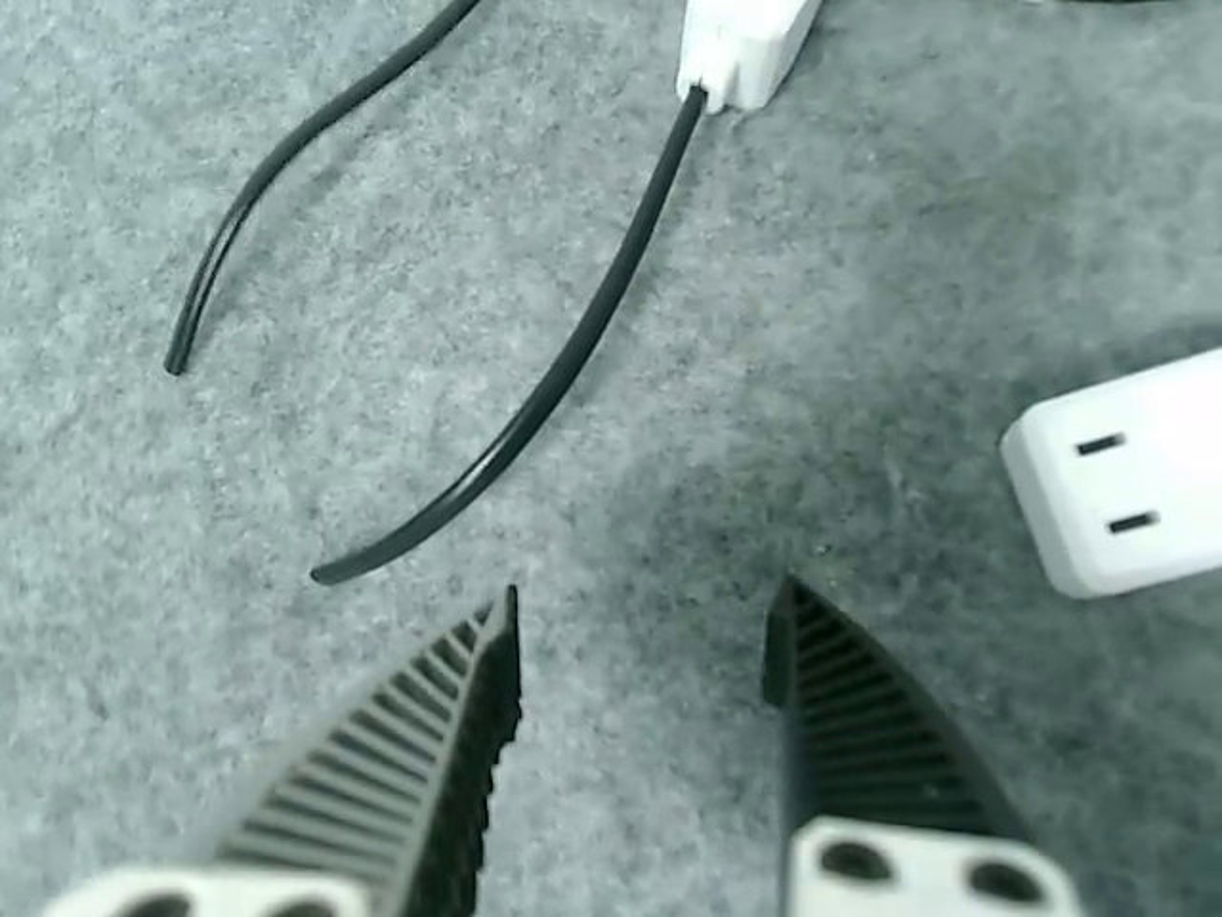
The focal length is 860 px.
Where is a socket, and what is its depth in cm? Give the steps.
Location: (1129, 493)
Endpoints: (1105, 383), (1164, 581)
Apparent size = sqrt((1164 - 1105)^2 + (581 - 383)^2) = 207 px
Actual size: about 3.0 cm
Depth = focal length * actual size / apparent size = 860 * 3.0 / 207 = 12.5 cm
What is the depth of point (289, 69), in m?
0.20
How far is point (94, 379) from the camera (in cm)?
19.6
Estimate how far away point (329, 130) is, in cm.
19.4
